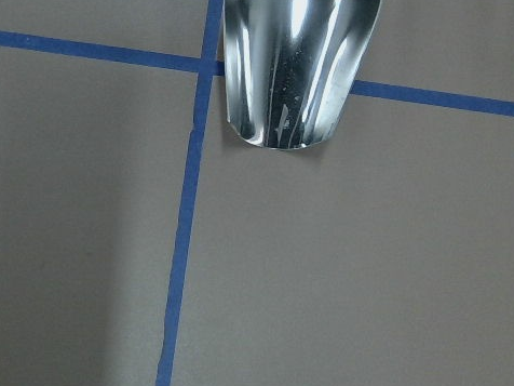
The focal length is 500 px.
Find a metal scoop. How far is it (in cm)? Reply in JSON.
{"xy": [301, 29], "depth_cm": 31.3}
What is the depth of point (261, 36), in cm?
31.8
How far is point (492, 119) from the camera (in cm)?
34.8
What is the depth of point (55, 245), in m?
0.34
